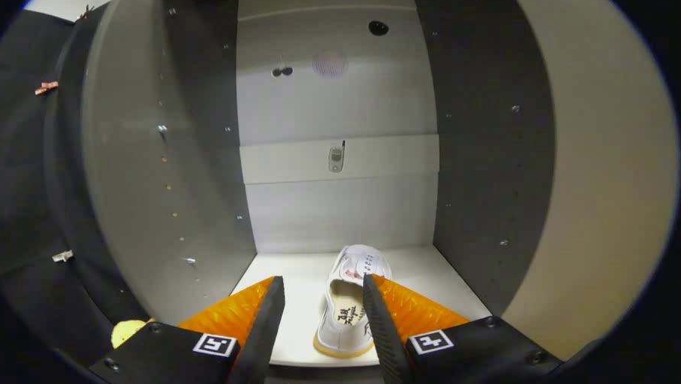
**Question:** Guess how far the point at (403,137) is from the lens. [cm] No need to be exact.
**Answer:** 38 cm.

**Question:** I'd like the distance from the camera to the point at (310,147). [cm] No need to be exact.
**Answer:** 39 cm.

**Question:** The point at (378,240) to the point at (403,137), how far? [cm] No need to be exact.
**Answer:** 21 cm.

**Question:** distance camera the point at (383,135)
[cm] No need to be exact.
**Answer:** 39 cm.

**Question:** At what distance from the camera does the point at (279,339) appear? [cm] No need to be exact.
**Answer:** 22 cm.

